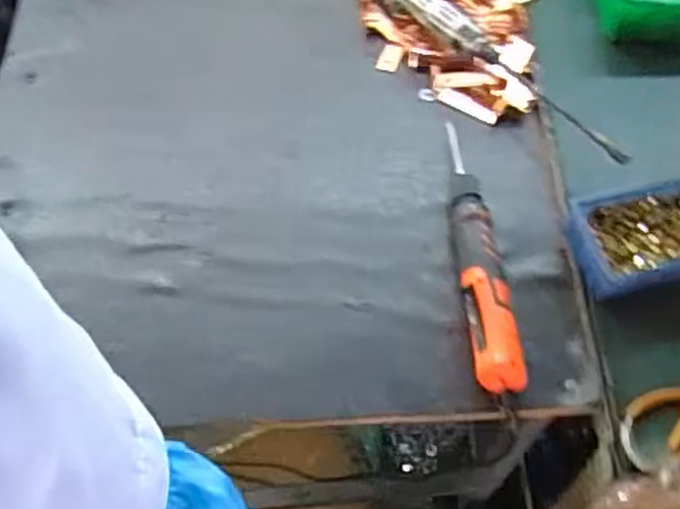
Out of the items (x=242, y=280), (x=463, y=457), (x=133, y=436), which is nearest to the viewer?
(x=133, y=436)

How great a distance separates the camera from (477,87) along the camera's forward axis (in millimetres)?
845

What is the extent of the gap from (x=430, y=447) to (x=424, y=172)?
2.011 ft

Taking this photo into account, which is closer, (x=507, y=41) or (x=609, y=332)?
(x=609, y=332)

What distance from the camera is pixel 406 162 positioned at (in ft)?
2.642

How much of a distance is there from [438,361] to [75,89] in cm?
52.3

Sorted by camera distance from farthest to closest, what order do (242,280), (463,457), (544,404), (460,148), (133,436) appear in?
(463,457), (460,148), (242,280), (544,404), (133,436)

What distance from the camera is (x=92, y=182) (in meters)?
0.805

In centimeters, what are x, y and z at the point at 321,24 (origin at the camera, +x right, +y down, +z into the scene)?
(-2.2, -28.0, 91.0)

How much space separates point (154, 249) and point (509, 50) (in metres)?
0.470

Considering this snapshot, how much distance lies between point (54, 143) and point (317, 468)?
64.9 centimetres

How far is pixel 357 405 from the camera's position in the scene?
66.9cm

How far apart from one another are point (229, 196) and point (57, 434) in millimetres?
591

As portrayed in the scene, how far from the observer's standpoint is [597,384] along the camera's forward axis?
0.669m

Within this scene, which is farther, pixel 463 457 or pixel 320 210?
pixel 463 457

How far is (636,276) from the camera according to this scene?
694 millimetres

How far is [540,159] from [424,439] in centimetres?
61.2

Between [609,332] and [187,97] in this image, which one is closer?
[609,332]

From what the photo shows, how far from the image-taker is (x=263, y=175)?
808mm

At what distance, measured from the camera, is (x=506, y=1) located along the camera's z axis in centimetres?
92.3

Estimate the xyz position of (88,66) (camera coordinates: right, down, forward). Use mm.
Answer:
(-293, -219, 886)

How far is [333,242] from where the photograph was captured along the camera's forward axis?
2.536 ft

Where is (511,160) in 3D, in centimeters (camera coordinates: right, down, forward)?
(18.8, -10.4, 81.0)
